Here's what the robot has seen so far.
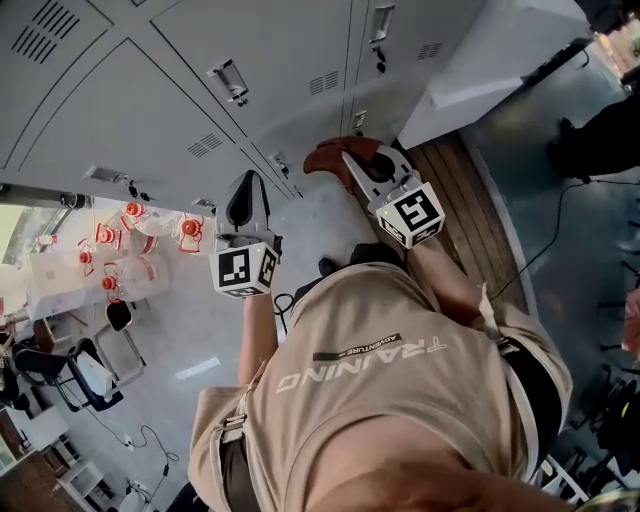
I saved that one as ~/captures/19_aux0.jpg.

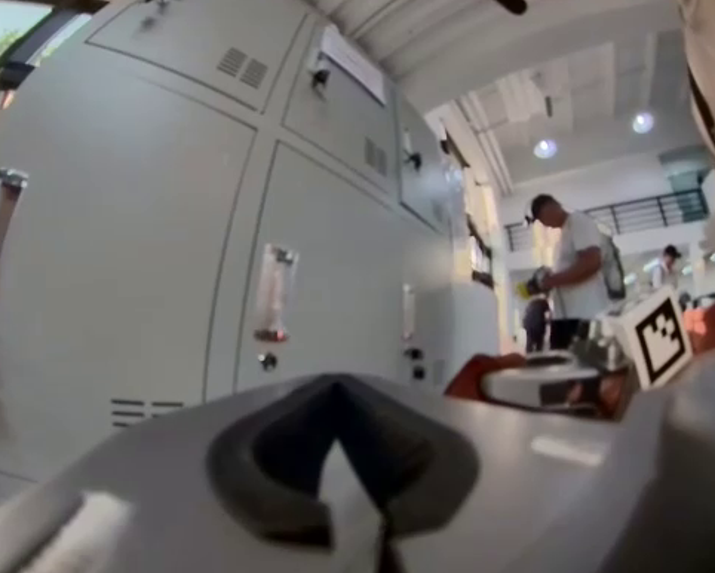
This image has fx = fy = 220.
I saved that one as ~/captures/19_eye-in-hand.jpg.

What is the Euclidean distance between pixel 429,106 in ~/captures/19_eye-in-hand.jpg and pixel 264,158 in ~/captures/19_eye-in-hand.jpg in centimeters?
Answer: 178.4 cm
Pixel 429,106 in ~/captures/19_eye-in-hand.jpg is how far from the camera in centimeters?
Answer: 136.9 cm
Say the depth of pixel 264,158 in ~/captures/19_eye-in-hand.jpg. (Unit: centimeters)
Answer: 23.7 cm
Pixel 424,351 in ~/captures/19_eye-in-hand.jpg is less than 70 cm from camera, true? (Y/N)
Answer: Y
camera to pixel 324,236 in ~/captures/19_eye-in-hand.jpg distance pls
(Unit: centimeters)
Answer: 30.5 cm
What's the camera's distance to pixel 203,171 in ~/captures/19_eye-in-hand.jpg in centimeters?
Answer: 18.4 cm
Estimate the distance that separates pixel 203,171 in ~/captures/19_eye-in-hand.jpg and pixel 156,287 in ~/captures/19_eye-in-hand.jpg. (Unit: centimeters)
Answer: 12.9 cm
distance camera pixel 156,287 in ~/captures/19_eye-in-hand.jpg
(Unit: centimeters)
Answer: 15.4 cm
